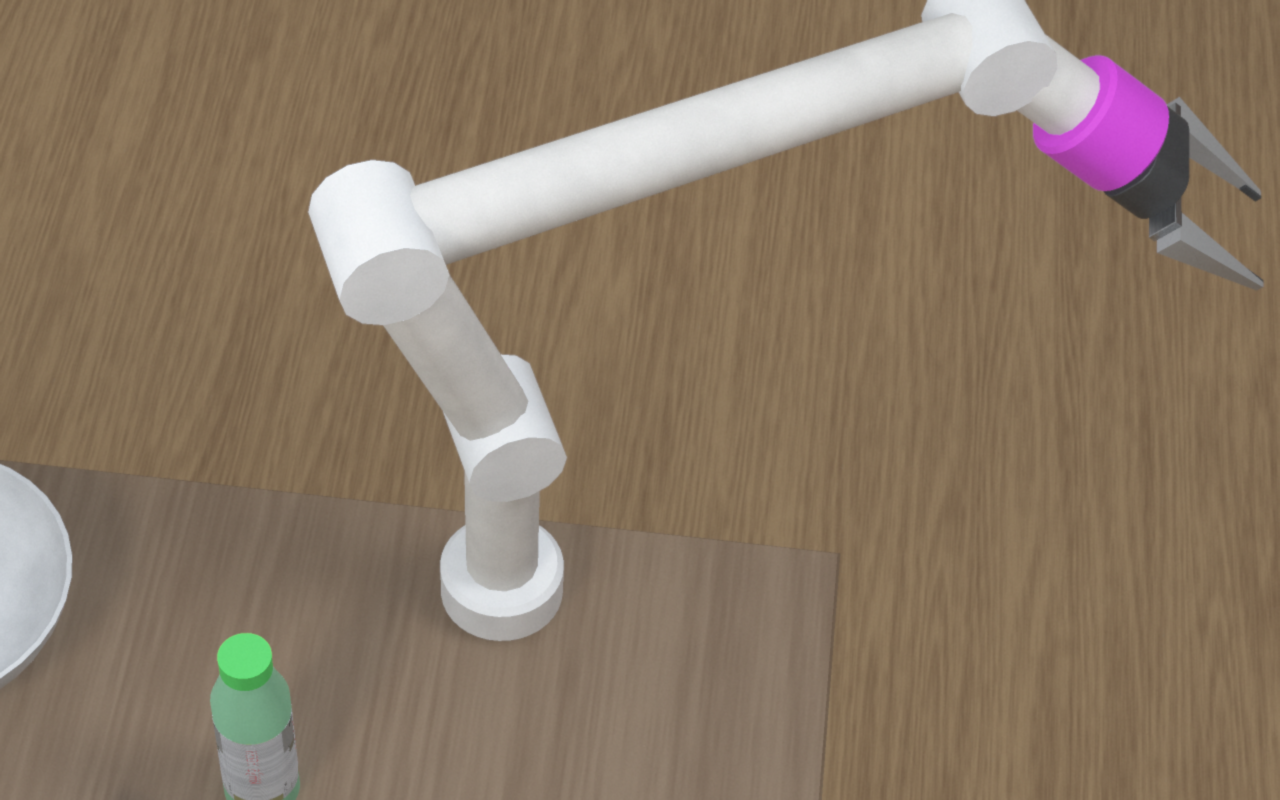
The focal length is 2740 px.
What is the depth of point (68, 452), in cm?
277.0
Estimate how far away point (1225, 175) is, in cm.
171.2
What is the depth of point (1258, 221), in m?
3.031
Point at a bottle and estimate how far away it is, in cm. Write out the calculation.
Position in the image: (253, 723)
Edges: (213, 722), (291, 713)
Size in pixels = √((291 − 213)² + (722 − 713)²) = 79 px
True size ≈ 4.4 cm
Depth = focal length × true size / size in pixels = 2740 × 4.4 / 79 = 152.6 cm
